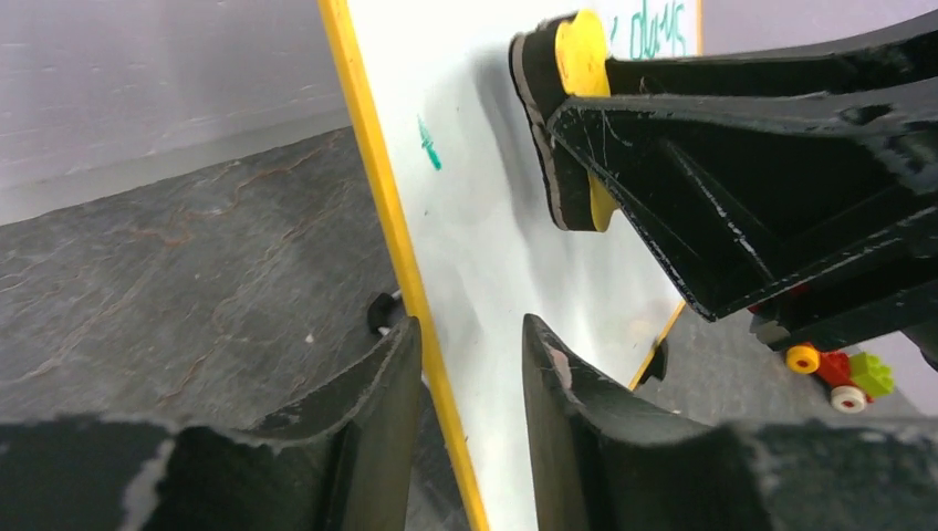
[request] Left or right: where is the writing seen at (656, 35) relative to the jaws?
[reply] Right
